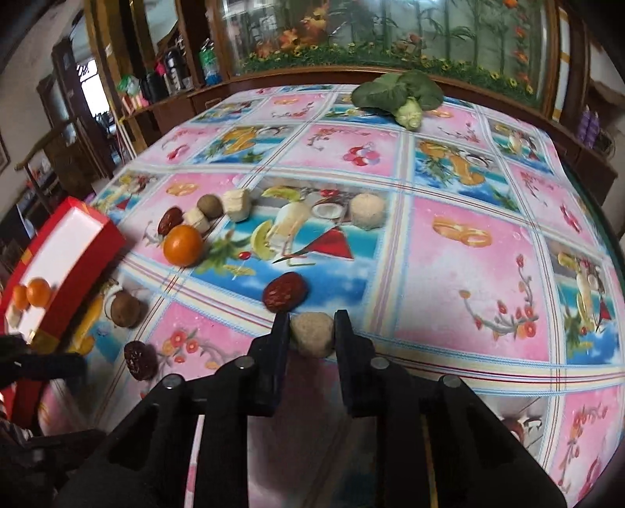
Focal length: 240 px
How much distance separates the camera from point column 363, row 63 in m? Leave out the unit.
0.877
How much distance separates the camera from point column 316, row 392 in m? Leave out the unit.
0.108
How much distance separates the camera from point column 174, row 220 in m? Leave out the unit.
0.197
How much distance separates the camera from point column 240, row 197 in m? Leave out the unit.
0.177
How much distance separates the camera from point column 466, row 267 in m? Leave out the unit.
0.142
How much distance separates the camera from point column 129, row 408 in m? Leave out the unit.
0.098
